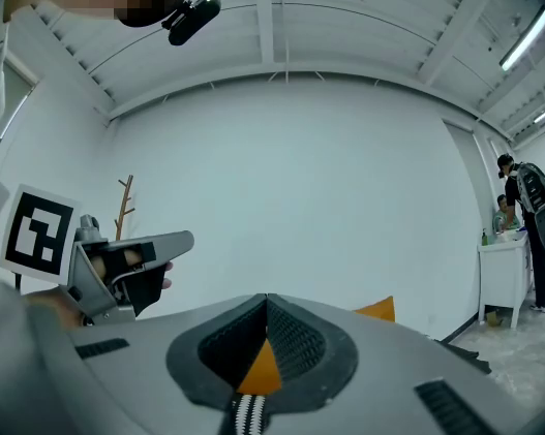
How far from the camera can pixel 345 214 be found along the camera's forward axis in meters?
0.95

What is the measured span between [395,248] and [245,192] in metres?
1.07

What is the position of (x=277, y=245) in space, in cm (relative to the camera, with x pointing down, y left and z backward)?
(16.5, -3.1, -91.4)

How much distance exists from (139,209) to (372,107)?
2204 millimetres

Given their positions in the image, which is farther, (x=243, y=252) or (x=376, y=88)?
(x=376, y=88)

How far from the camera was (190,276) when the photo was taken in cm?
87.8

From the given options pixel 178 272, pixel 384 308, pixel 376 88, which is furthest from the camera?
pixel 376 88

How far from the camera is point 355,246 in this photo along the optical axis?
90.8 centimetres

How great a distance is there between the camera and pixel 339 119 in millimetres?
1108

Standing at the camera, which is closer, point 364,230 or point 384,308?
point 384,308

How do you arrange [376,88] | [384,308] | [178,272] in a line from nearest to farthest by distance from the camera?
1. [384,308]
2. [178,272]
3. [376,88]

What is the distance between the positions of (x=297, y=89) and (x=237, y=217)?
129.2 cm

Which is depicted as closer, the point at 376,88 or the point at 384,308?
the point at 384,308

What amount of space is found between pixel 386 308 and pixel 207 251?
1072mm

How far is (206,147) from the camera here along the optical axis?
1.08m

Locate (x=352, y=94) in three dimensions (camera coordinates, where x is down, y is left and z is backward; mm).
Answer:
(-1166, -773, -1172)

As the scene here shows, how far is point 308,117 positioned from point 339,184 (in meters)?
0.62

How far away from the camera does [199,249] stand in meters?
0.91

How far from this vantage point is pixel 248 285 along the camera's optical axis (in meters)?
0.86

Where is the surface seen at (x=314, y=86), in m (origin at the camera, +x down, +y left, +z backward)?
(-1.245, -0.416, -1.200)

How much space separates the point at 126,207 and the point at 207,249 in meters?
0.85

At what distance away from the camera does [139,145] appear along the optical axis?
1.14 m

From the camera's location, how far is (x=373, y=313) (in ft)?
2.17
